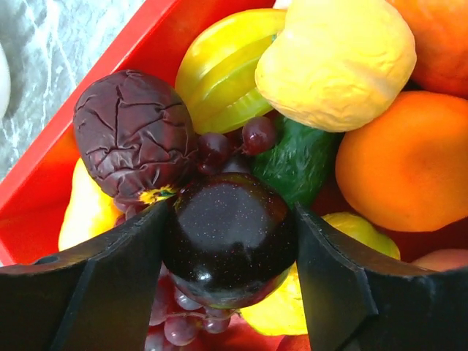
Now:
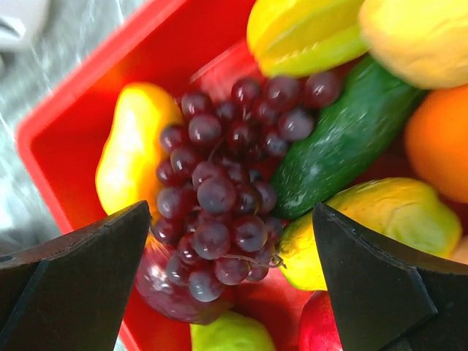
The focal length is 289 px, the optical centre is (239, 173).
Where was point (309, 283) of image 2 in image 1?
[272, 329]
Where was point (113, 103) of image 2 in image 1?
[71, 172]
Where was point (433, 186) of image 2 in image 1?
[367, 218]
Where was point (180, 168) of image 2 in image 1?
hidden
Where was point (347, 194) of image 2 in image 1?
hidden
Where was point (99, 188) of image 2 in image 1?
hidden
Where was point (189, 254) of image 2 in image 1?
hidden
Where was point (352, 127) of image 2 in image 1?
[281, 172]
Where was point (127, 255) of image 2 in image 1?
on the gripper
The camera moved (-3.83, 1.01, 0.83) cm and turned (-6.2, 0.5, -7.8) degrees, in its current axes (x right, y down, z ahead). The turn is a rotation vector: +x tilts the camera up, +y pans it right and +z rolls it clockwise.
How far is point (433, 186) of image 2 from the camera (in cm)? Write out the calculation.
Same point in image 1: (367, 218)
Lens distortion: small
Corrected for the turn = (367, 218) rotated by (6.2, -0.5, 7.8) degrees = (357, 203)
Shift in x = 357 - 433 = -76 px
Pixels from centre = 357 - 239 = 118 px
Depth = (focal length * move right - pixels from centre * move ahead) / shift = (289 * (-3.83) - 118 * 0.83) / (-76) = (-1106.87 - 97.94) / (-76) = -1204.81 / (-76) = 15.9 cm
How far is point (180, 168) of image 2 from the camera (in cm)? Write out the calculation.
Same point in image 1: hidden, so can't triangulate
Depth by eye ≈ 17.7 cm
